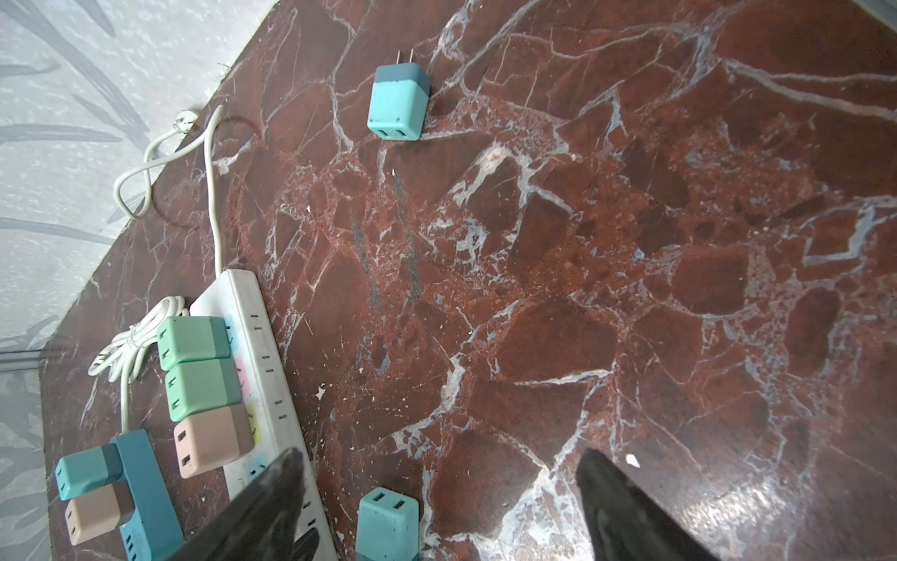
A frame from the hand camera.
[request] If a perception system reported the long white plastic power strip's side relative to the gripper in the camera view without error, which side would it report, left or right?
A: left B: right
[reply] A
[request] With the camera turned upside down around its lens axis, which side of the teal plug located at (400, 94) would the long white plastic power strip be on, left or right?
A: right B: left
[reply] A
